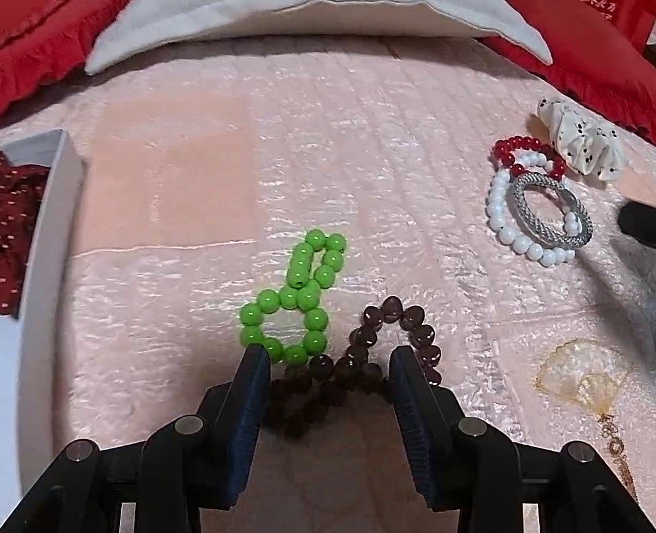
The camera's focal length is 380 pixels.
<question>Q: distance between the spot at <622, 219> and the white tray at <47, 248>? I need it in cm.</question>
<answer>27.5cm</answer>
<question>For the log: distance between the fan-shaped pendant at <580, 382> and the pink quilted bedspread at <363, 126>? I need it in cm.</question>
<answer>20.0cm</answer>
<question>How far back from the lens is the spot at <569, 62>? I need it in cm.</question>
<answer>34.2cm</answer>
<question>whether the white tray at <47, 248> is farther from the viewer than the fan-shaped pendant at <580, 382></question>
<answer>Nope</answer>
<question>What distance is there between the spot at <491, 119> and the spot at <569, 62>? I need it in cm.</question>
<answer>22.6cm</answer>
